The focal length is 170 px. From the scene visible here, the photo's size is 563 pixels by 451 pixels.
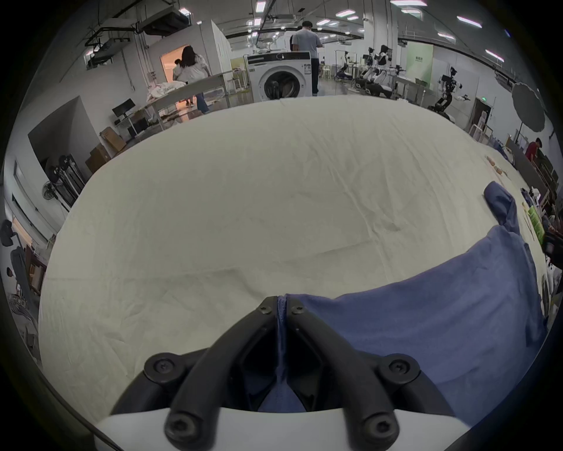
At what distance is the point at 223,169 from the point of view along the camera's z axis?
247mm

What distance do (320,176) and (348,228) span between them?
3.40 inches

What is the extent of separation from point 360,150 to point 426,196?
0.439 ft

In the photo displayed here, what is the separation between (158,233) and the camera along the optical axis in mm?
184

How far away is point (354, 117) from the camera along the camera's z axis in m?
0.357

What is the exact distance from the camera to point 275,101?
0.496m

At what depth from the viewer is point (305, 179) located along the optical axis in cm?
21.2

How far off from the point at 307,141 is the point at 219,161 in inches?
6.40

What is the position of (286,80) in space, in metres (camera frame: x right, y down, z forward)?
(0.041, -1.435, 1.228)

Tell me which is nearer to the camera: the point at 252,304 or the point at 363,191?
the point at 252,304

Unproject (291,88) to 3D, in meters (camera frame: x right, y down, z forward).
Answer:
(0.093, -1.393, 1.316)

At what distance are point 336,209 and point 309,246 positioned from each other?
0.056m

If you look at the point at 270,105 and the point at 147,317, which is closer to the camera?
the point at 147,317

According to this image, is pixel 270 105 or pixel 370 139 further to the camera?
pixel 270 105

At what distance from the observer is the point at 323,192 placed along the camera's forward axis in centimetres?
19.5

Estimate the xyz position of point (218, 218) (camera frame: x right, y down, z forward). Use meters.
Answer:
(-0.075, -0.008, 0.187)

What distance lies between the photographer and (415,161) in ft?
0.752

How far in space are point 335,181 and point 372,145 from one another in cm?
14.8

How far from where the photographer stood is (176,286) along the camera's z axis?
141 mm

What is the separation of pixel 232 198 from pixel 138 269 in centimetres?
15.7

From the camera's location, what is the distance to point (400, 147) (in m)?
0.256

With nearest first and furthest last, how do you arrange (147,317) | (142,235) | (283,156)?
(147,317)
(142,235)
(283,156)

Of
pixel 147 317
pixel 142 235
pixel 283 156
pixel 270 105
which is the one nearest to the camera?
pixel 147 317
